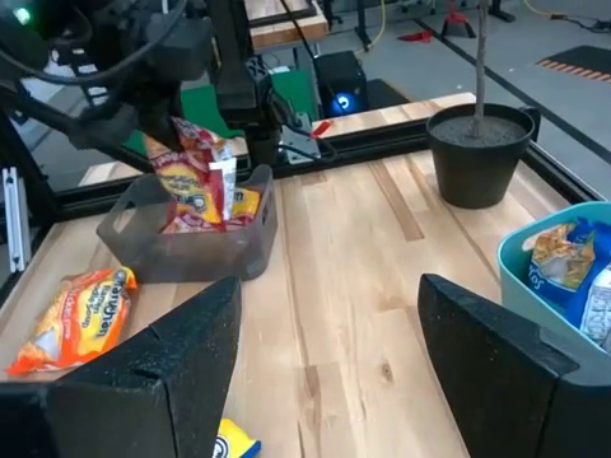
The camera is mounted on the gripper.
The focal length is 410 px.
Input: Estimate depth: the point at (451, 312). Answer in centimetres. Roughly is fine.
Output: around 9 cm
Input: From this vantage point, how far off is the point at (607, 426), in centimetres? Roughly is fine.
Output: around 5 cm
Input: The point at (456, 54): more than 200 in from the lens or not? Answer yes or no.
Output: no
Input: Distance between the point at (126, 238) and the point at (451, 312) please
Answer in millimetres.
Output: around 439 mm
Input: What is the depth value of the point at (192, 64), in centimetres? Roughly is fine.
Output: around 36 cm
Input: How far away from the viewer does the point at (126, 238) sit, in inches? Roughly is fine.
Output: around 18 in
